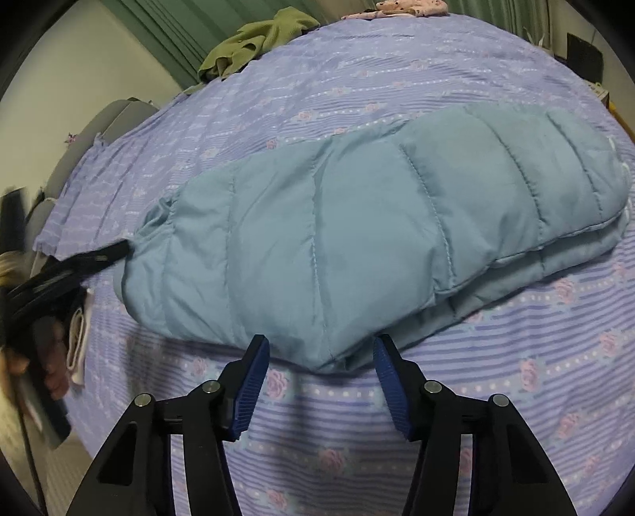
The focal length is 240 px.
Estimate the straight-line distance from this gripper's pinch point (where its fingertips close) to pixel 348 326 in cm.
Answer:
2.2

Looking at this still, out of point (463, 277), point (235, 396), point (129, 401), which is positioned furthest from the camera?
point (129, 401)

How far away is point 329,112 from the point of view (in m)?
0.262

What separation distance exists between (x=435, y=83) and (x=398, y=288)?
304 millimetres

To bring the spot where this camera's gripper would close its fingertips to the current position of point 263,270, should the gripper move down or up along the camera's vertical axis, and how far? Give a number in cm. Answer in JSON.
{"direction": "up", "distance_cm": 3.8}

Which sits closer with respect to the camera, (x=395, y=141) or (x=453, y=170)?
(x=453, y=170)

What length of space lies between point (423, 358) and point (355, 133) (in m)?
0.161

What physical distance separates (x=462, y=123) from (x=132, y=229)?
0.539 metres

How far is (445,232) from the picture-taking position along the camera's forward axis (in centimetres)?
11.2

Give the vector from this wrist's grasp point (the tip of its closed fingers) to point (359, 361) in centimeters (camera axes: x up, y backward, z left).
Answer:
(-1.4, -0.3, -2.1)

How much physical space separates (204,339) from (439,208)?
171 millimetres

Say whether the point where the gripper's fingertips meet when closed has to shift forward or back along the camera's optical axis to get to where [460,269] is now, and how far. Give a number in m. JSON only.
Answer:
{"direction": "back", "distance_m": 0.022}

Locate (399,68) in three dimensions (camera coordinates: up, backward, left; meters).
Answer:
(0.308, -0.259, -0.119)

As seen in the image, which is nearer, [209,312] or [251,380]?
[251,380]

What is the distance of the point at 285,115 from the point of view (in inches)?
11.56

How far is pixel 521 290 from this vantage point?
123 mm

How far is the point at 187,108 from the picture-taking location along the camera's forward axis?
703 mm

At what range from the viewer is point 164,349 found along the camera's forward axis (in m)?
0.218

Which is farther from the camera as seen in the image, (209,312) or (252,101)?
(252,101)

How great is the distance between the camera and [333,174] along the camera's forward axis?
14.8 cm

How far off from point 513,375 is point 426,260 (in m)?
0.097

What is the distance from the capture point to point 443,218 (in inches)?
4.48

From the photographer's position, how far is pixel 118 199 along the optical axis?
543 mm

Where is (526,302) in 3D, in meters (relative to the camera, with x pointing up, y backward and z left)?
(-0.019, -0.118, -0.136)

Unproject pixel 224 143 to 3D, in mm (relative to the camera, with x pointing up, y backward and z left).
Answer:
(207, -330, 152)

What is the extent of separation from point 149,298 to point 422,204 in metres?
0.209

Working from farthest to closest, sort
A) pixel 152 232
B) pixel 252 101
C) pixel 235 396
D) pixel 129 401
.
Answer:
pixel 252 101
pixel 129 401
pixel 152 232
pixel 235 396
